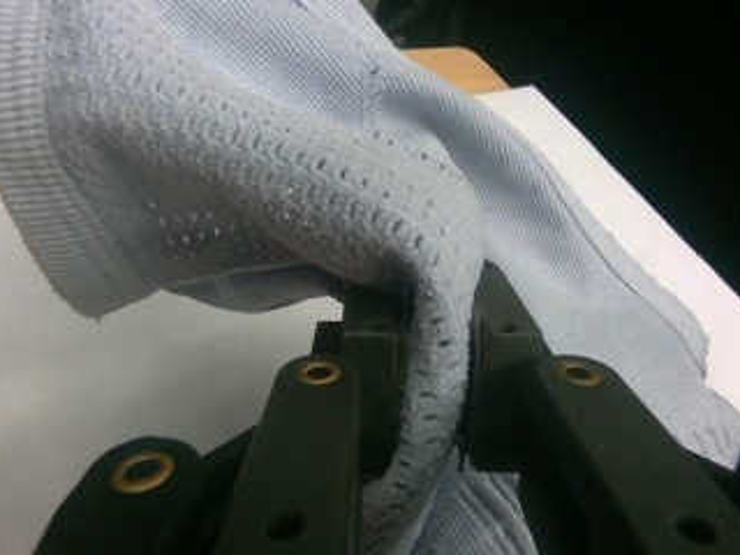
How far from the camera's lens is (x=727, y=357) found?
0.420 metres

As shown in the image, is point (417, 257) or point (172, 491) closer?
point (172, 491)

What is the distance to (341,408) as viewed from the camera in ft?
0.215

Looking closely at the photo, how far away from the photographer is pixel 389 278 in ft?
0.293

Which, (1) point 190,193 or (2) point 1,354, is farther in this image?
(2) point 1,354

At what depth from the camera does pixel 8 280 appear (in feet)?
0.766

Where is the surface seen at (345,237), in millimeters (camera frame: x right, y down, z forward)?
(-4, -7, 86)

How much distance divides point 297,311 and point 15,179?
0.649 feet

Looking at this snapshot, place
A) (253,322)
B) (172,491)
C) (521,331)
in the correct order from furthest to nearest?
(253,322) → (521,331) → (172,491)

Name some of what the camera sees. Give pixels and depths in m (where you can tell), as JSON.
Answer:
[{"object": "ribbed hem", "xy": [33, 197], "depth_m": 0.093}, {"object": "open-mesh knit", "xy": [426, 348]}]

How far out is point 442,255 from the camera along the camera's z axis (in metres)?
0.085

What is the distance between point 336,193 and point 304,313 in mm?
206

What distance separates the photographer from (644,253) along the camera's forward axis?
459 millimetres

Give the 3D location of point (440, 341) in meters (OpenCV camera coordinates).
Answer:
(0.012, 0.011, 0.083)

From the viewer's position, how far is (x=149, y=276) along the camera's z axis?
0.109 meters

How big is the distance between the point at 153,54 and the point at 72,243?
4.0 cm

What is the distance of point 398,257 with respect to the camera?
0.085 m

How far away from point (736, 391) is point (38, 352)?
1.571 feet
